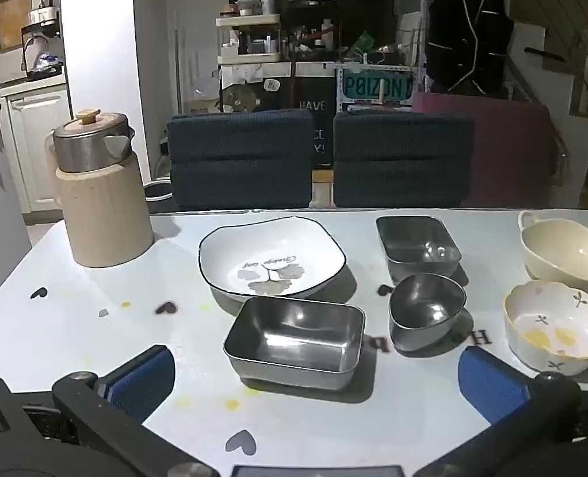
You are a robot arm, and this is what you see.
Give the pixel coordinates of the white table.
(x=48, y=336)
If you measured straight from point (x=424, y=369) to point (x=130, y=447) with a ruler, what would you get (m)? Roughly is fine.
approximately 0.4 m
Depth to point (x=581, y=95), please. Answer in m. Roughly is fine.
approximately 2.0 m
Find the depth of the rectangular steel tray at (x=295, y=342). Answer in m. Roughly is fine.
approximately 0.5 m
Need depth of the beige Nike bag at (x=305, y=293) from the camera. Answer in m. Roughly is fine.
not in the image
